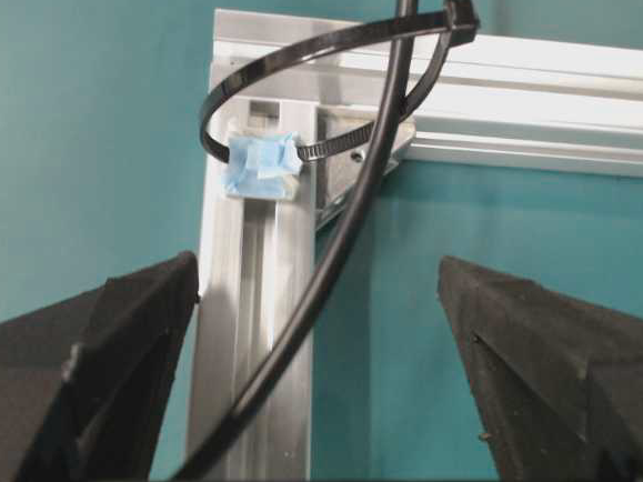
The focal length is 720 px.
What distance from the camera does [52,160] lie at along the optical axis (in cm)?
20.8

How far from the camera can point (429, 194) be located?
0.223 m

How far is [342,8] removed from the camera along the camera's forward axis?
241mm

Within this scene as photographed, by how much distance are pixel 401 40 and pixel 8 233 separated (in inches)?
4.88

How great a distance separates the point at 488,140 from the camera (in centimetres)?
21.5

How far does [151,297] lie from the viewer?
0.115m

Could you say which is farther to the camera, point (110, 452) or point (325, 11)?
point (325, 11)

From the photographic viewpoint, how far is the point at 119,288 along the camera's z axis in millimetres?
116

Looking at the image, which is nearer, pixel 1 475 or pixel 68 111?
pixel 1 475

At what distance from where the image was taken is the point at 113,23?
22.7 cm

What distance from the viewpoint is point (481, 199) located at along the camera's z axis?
225 mm

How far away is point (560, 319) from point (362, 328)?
10.3 cm

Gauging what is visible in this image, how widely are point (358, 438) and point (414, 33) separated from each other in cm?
11.1

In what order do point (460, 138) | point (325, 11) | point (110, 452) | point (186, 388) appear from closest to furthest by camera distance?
point (110, 452) < point (186, 388) < point (460, 138) < point (325, 11)

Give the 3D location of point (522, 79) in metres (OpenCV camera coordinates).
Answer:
(0.058, -0.047, 0.211)

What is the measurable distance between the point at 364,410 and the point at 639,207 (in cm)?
11.2

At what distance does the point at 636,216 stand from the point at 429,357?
8.5 centimetres

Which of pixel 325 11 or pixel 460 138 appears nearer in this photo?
pixel 460 138

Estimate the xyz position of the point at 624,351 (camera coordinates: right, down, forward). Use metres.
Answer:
(0.038, 0.014, 0.091)

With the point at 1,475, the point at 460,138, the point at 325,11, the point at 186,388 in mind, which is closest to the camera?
the point at 1,475

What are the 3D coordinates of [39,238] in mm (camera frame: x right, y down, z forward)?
(-79, -1, 200)

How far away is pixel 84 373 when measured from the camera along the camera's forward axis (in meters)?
0.085
